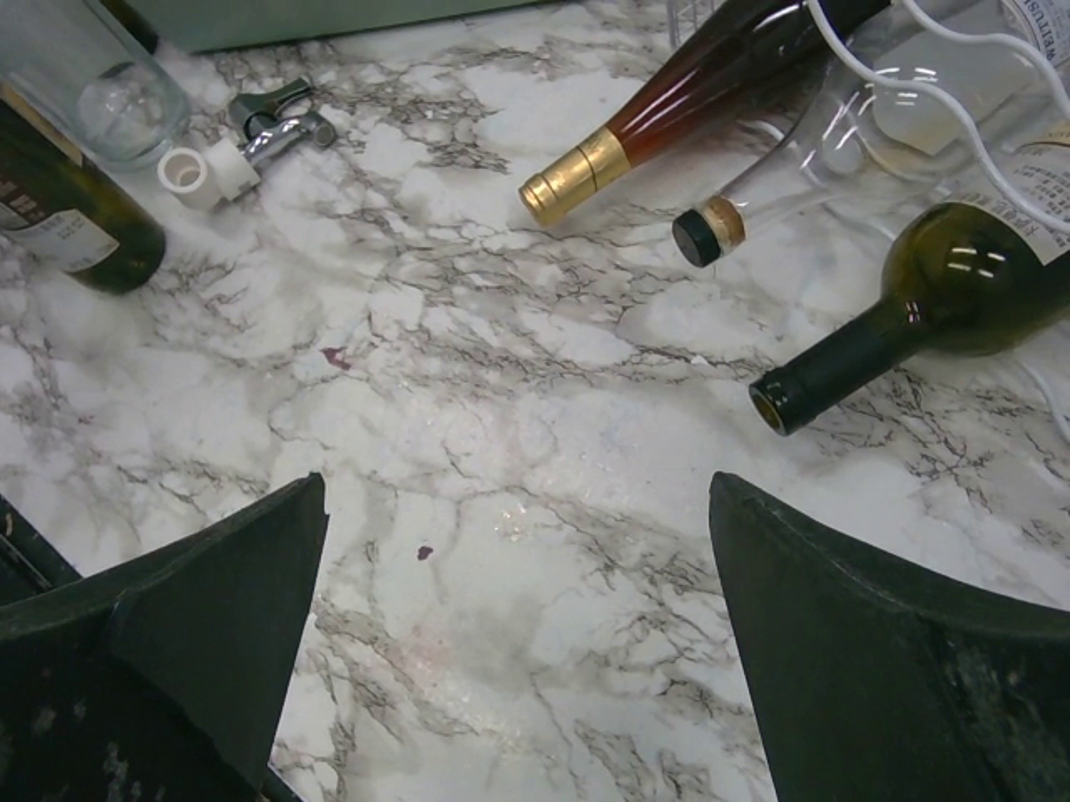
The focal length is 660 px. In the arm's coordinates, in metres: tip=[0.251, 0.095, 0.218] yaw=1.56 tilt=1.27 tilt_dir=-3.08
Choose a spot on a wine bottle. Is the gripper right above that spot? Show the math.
Wine bottle: at (64, 209)
Spot straight below the gripper: (629, 593)
Gap right in the picture ~ -0.344 m
Gap up in the picture ~ 0.245 m
Picture right, in the arm's axes = (cos(yaw), sin(yaw)) = (cos(1.56), sin(1.56)) = (0.011, 1.000)
Picture up, in the arm's axes = (-sin(yaw), cos(yaw)) = (-1.000, 0.011)
Move = gap right * picture right + gap up * picture up = -0.344 * (0.011, 1.000) + 0.245 * (-1.000, 0.011) = (-0.249, -0.341) m
Goal = tip + move = (0.251, 0.095) + (-0.249, -0.341) = (0.002, -0.246) m
Distance to move = sqrt((-0.249)**2 + (-0.341)**2) = 0.422 m
Lined up (within 0.02 m)? 0.422 >= 0.02, so no
